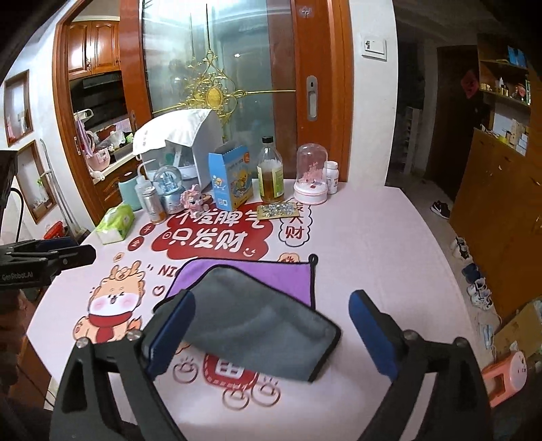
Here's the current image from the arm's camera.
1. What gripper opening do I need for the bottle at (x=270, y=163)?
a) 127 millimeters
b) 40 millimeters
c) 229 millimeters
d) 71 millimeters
d
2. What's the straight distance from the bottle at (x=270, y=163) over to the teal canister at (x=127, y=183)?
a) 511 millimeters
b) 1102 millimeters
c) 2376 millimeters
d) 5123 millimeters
a
